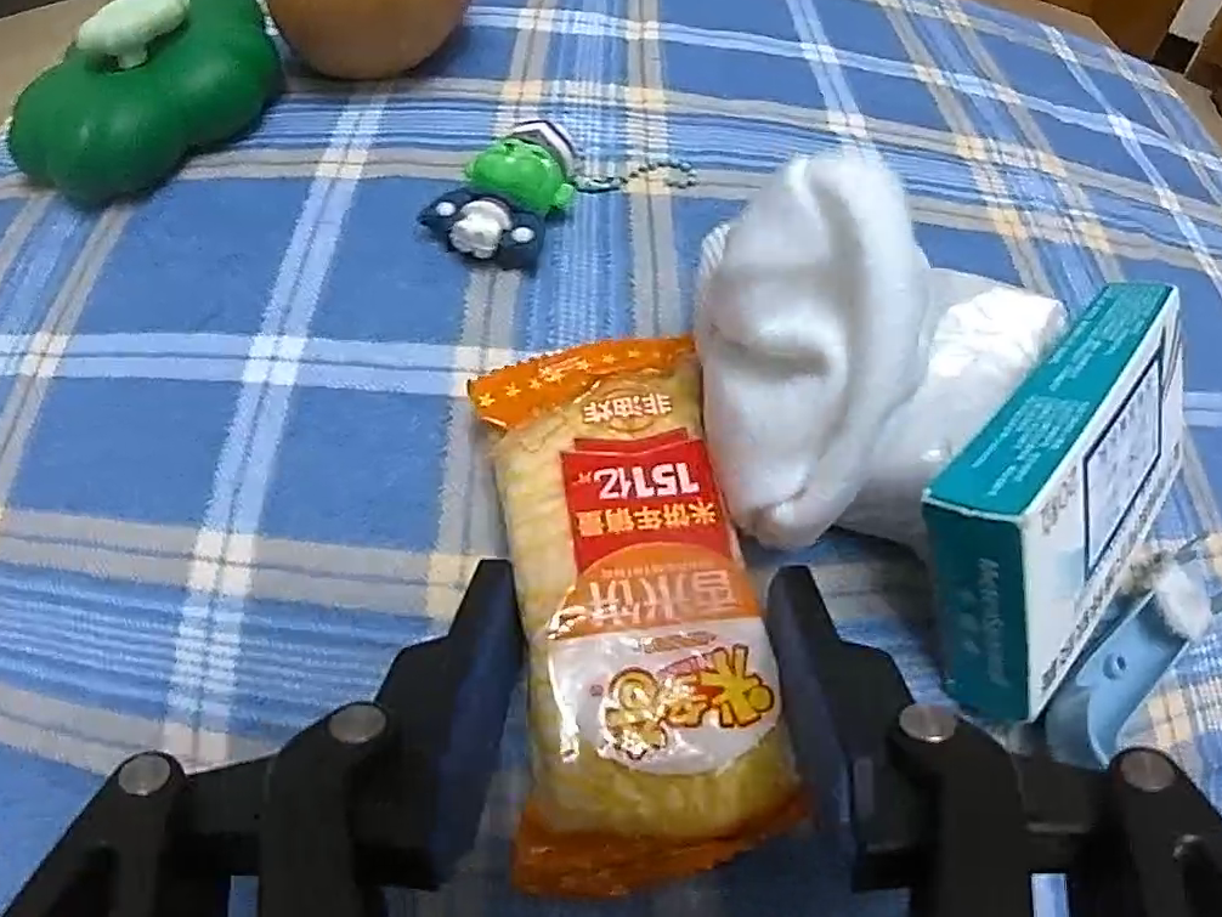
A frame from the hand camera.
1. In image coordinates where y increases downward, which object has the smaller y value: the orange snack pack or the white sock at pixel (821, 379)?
The white sock
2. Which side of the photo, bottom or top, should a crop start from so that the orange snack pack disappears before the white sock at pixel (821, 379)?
Bottom
